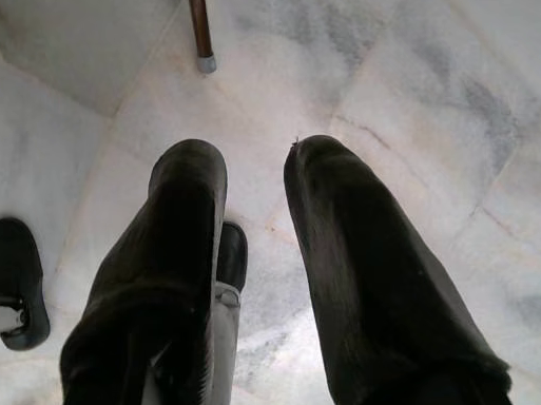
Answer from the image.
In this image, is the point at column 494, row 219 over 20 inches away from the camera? yes
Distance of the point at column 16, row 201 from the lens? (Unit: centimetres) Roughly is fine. Approximately 59 centimetres.
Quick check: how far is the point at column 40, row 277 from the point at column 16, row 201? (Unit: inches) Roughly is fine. roughly 4 inches
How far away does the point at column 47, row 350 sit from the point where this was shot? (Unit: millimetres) The camera is 611 millimetres from the point at column 47, row 350.
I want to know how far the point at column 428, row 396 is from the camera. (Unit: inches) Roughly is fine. About 3 inches from the camera.
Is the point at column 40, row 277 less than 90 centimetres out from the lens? yes
